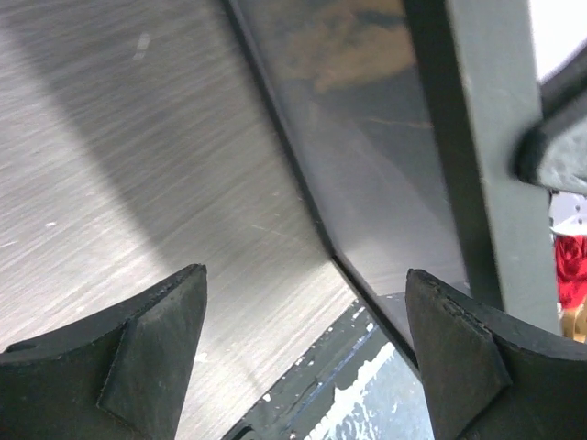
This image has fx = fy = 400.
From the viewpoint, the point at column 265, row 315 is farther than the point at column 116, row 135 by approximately 11.8cm.
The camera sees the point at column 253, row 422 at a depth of 45.7cm.
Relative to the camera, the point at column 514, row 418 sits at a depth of 6.7cm.
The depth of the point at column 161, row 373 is 10.5cm.
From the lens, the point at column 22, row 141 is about 29.1cm away.
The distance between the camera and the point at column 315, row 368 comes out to 50.6cm.
